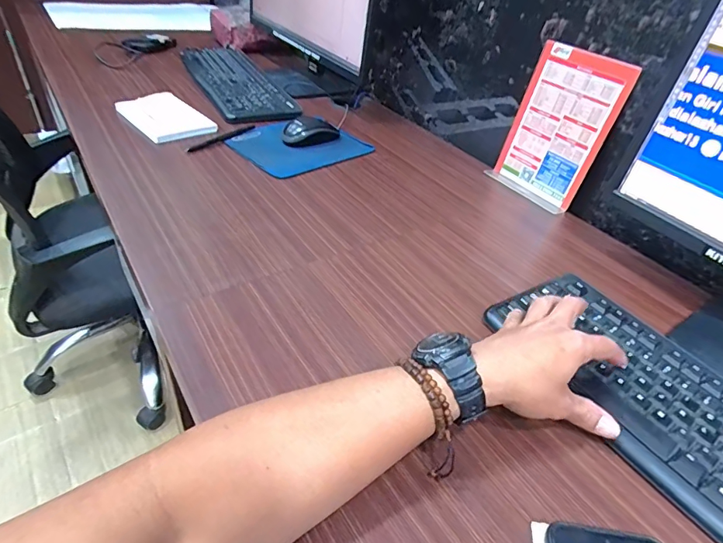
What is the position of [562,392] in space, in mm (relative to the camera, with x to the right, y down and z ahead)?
(153, 92, 334)

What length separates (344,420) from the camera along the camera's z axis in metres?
0.283

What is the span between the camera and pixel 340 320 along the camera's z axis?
445 millimetres

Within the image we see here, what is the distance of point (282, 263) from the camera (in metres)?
0.503

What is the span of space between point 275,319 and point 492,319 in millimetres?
227

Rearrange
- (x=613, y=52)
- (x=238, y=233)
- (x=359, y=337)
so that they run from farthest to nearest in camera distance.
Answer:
(x=613, y=52) → (x=238, y=233) → (x=359, y=337)

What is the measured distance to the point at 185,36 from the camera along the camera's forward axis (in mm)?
1320

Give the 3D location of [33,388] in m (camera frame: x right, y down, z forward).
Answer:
(-0.878, 0.313, 1.173)

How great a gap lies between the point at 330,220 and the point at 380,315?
0.179 metres

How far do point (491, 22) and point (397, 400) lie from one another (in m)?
0.703

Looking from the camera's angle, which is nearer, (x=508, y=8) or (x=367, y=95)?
(x=508, y=8)

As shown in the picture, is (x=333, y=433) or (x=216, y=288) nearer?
(x=333, y=433)

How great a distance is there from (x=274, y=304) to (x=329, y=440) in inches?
8.17

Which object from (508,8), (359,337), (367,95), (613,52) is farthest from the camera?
(367,95)

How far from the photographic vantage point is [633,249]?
0.647m

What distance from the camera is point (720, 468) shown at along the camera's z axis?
13.42 inches

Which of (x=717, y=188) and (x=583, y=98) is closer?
(x=717, y=188)

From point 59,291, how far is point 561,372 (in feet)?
3.072

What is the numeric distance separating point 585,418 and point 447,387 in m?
0.138

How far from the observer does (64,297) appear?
893 mm

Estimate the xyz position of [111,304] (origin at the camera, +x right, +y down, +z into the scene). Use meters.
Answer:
(-0.534, 0.070, 0.936)

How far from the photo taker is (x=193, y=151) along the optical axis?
0.711 meters

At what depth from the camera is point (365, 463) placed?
0.915ft
